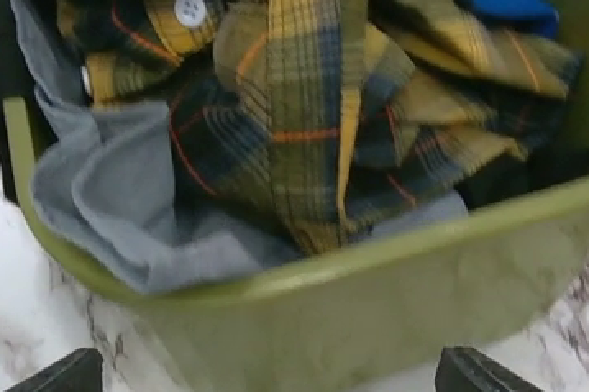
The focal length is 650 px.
### Which object is closer to the gripper's fingertips, the green bin near (269, 341) or the yellow plaid shirt near (335, 91)?
green bin

### Should the grey cloth near (102, 184) be slid right or left to be centred horizontally, assuming the camera doesn't move?
right

### Considering only the image's vertical axis, to reach the grey cloth near (102, 184), which way does the yellow plaid shirt near (335, 91) need to move?
down

### i'm wondering: would 20 cm forward leave the fingertips short of the grey cloth near (102, 184)? Write 1 for yes and 0 for no.
0

